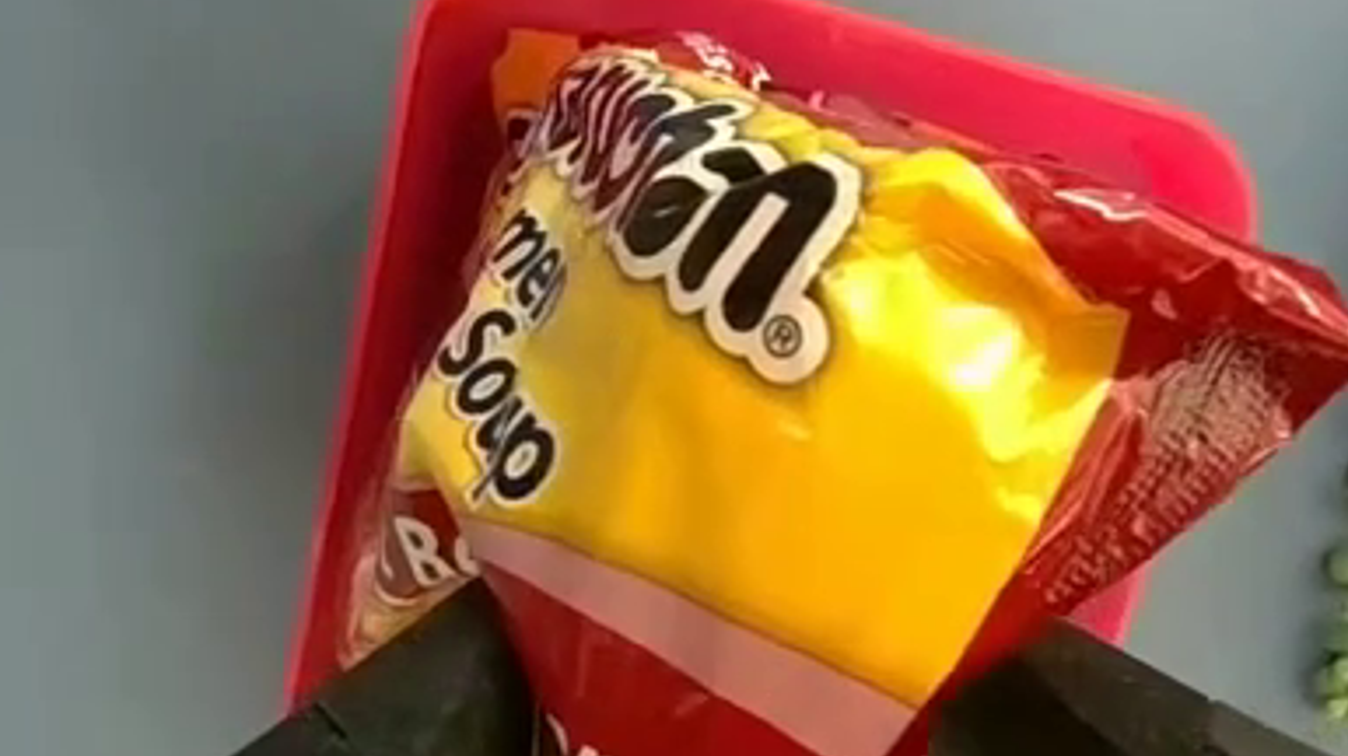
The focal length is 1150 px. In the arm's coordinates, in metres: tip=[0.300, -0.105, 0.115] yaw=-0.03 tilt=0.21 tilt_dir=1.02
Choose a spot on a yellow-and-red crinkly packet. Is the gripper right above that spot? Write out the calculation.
Yellow-and-red crinkly packet: at (751, 404)
Where the gripper would land: (749, 626)
Gap right in the picture ≈ -0.007 m
Gap up in the picture ≈ 0.027 m
Picture right, in the arm's axes = (cos(yaw), sin(yaw)) = (cos(-0.03), sin(-0.03)) = (1.000, -0.030)
Picture up, in the arm's axes = (-sin(yaw), cos(yaw)) = (0.030, 1.000)
Move = gap right * picture right + gap up * picture up = -0.007 * (1.000, -0.030) + 0.027 * (0.030, 1.000) = (-0.006, 0.027) m
Goal = tip + move = (0.300, -0.105) + (-0.006, 0.027) = (0.294, -0.078) m
Distance to move = sqrt((-0.006)^2 + 0.027^2) = 0.028 m
Lined up (within 0.02 m)? 0.028 >= 0.02, so no
